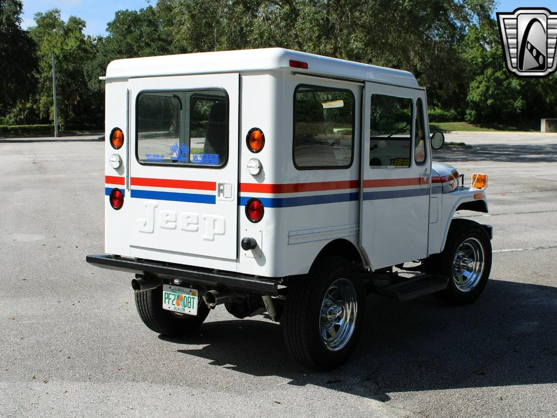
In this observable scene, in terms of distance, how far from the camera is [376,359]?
542 cm

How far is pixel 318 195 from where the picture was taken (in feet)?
16.3

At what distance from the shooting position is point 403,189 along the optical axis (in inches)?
232

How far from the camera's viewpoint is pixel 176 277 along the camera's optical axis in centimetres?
502

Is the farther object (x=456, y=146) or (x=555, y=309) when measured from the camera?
(x=456, y=146)

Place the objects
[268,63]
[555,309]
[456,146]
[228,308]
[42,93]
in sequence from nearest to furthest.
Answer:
[268,63] → [228,308] → [555,309] → [456,146] → [42,93]

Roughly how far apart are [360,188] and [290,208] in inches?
35.6

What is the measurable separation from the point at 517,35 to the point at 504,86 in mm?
53435

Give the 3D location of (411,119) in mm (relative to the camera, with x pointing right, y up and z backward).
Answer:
(1269, 855, -6026)

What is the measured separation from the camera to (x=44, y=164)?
82.0 feet

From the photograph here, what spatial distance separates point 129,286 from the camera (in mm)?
7777

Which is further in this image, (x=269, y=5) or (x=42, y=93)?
(x=42, y=93)

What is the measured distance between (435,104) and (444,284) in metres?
63.7

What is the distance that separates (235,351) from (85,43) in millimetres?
72876

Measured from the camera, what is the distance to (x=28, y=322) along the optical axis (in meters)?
6.36

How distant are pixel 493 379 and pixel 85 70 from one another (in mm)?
62143

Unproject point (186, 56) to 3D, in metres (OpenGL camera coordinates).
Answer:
(-0.75, 1.24, -5.17)

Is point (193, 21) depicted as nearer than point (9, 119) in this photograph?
Yes

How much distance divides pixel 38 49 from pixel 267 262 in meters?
72.7

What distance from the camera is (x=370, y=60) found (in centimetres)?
3019

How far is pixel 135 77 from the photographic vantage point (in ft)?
17.5

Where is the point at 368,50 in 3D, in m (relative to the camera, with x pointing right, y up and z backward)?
(3.87, 6.81, -27.21)

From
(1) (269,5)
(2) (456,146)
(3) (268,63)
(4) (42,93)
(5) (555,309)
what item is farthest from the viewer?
(4) (42,93)
